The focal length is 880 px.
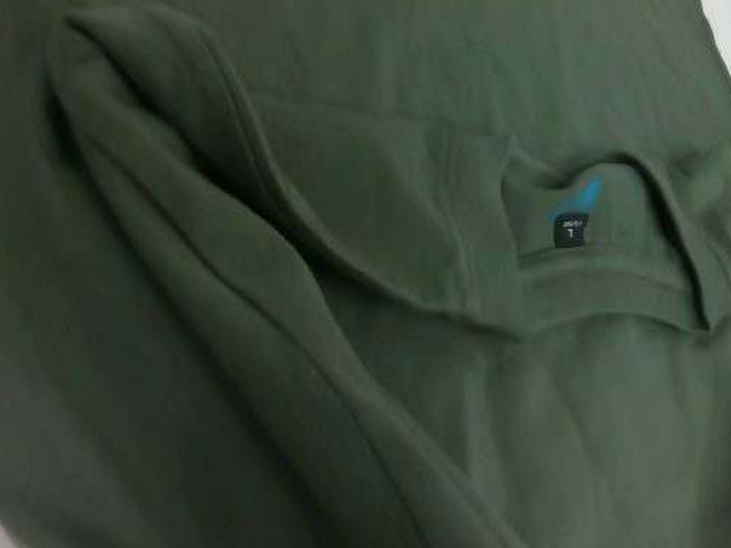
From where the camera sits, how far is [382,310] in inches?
11.09

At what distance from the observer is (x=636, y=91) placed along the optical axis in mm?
454

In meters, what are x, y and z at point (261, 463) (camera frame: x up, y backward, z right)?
(-0.050, -0.229, -0.027)

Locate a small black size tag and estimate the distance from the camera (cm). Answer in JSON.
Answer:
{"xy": [571, 230], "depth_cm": 36.6}

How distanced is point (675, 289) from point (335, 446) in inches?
9.14

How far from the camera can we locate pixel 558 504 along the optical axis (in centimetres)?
30.0

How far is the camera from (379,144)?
1.017ft

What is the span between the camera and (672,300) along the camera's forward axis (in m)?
0.401

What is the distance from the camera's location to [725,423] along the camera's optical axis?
1.314 ft

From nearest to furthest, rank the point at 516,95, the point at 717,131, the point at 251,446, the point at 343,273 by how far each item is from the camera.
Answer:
the point at 251,446 → the point at 343,273 → the point at 516,95 → the point at 717,131

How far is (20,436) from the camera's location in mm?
197

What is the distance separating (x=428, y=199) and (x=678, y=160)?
204mm

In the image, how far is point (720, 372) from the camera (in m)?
0.413

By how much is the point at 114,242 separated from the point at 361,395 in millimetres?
77

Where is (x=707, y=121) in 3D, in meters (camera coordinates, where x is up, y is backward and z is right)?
(0.086, -0.501, 0.194)

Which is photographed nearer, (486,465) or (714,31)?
(486,465)

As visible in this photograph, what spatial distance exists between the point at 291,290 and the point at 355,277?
0.109ft
